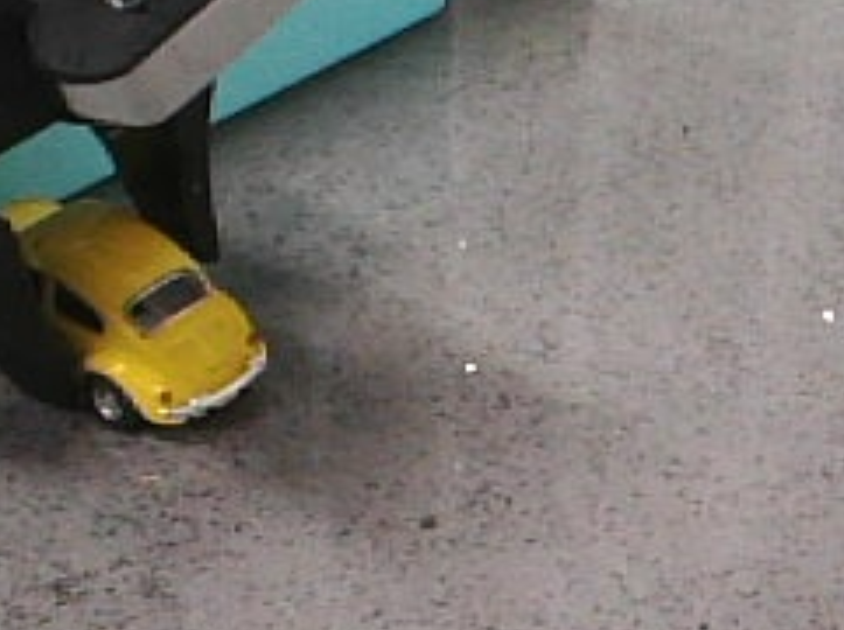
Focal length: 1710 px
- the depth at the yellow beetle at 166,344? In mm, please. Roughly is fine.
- 456 mm
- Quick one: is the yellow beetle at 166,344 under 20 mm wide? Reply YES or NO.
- NO
